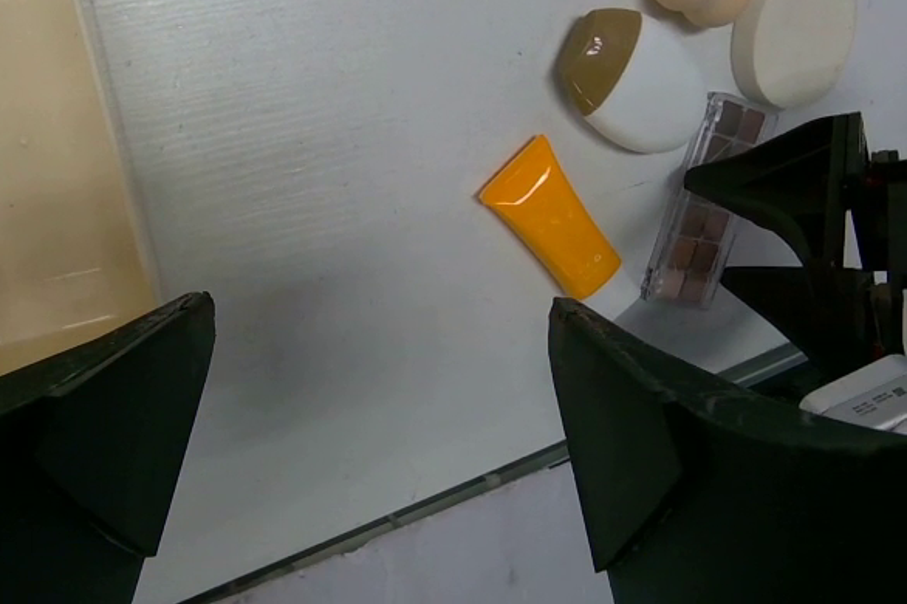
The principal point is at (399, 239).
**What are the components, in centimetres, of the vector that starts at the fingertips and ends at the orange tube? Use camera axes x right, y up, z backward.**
(7.2, 4.0, -16.1)

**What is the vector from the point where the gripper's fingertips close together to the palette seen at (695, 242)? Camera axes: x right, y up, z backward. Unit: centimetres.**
(19.1, 1.5, -22.9)

